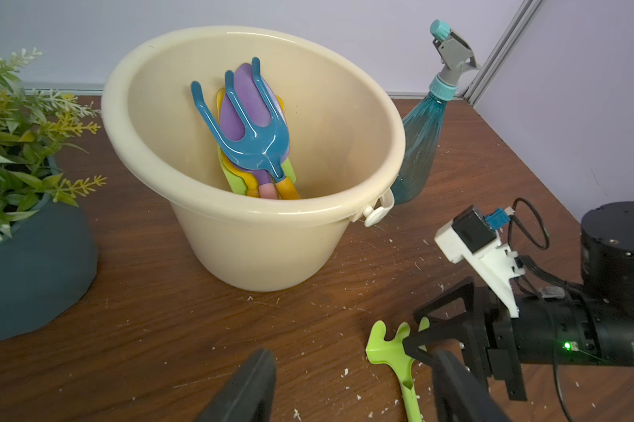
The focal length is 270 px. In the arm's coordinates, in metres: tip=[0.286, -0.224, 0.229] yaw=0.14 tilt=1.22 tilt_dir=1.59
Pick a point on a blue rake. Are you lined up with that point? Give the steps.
Blue rake: pixel (250, 138)
Going straight down, the gripper lands at: (280, 416)
Error right in the picture ≈ -0.077 m
Error up in the picture ≈ 0.202 m
Picture right, in the arm's axes = (cos(yaw), sin(yaw)) = (cos(0.14), sin(0.14)) = (0.990, 0.140)
Picture up, in the arm's axes = (-sin(yaw), cos(yaw)) = (-0.140, 0.990)
Move = error right × picture right + error up × picture up = -0.077 × (0.990, 0.140) + 0.202 × (-0.140, 0.990) = (-0.105, 0.189) m
Goal = tip + move = (0.286, -0.224) + (-0.105, 0.189) = (0.181, -0.035) m
Length of the move = √((-0.105)² + 0.189²) = 0.216 m
Lined up (within 0.02 m)? 0.216 ≥ 0.02, so no
